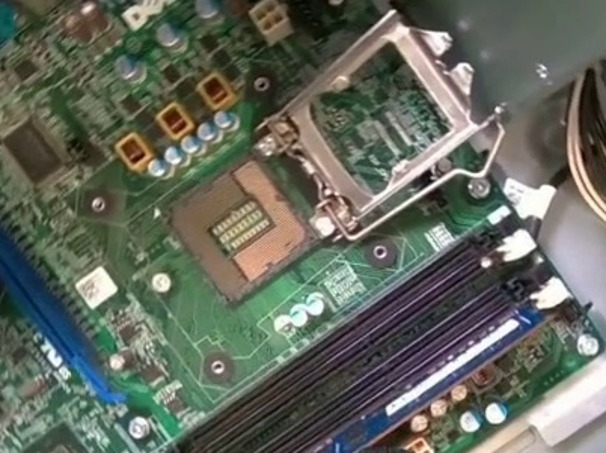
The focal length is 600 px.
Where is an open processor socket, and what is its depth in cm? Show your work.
Position in the image: (241, 224)
Edges: (209, 185), (271, 275)
Span in pixels = √((271 - 209)² + (275 - 185)²) = 109 px
Real span ≈ 4.0 cm
Depth = focal length × real span / span in pixels = 600 × 4.0 / 109 = 22.0 cm
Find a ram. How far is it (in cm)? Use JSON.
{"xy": [424, 384], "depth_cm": 20.4}
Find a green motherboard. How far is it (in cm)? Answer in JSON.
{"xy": [91, 238], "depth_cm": 22.2}
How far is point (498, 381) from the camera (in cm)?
22.5
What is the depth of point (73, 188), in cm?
22.1
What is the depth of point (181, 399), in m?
0.23
